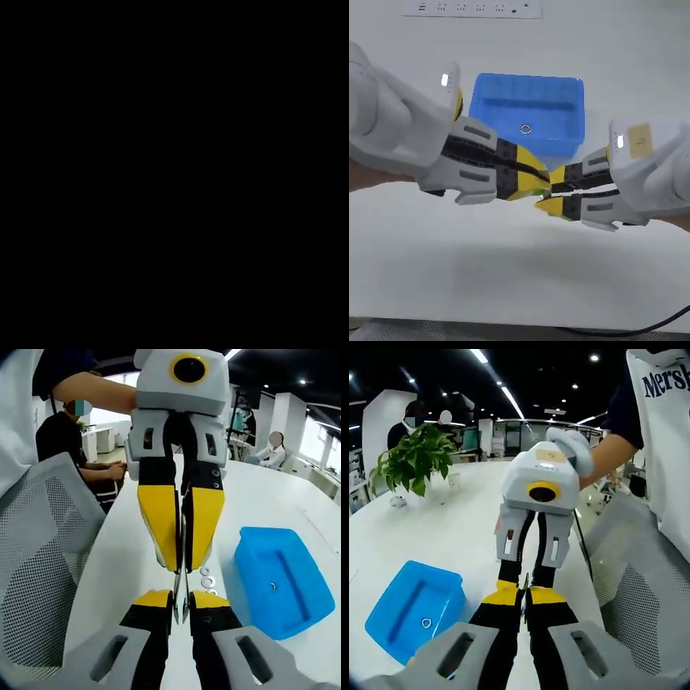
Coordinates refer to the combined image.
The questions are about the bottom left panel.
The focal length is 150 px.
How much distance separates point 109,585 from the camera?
183 mm

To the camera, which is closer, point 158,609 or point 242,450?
point 158,609

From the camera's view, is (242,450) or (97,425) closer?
(242,450)

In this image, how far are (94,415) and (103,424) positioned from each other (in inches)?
20.47

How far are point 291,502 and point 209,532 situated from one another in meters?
0.537

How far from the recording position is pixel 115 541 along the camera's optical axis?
0.818 feet

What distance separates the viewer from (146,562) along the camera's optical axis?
0.720ft

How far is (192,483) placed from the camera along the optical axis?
0.298 feet

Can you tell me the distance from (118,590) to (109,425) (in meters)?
4.860

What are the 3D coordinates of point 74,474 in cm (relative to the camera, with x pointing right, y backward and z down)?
(-18.2, -24.0, -8.5)

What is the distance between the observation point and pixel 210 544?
3.27 inches

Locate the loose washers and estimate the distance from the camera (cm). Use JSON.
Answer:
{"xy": [207, 579], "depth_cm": 19.9}

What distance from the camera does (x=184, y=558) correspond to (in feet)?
0.281

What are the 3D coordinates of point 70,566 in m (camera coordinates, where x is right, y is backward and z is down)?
(-0.184, -0.225, 0.084)

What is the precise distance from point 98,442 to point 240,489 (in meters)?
4.199

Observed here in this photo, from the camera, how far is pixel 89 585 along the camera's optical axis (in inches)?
6.98

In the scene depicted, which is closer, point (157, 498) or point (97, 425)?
point (157, 498)

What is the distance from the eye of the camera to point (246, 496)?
1.362 feet
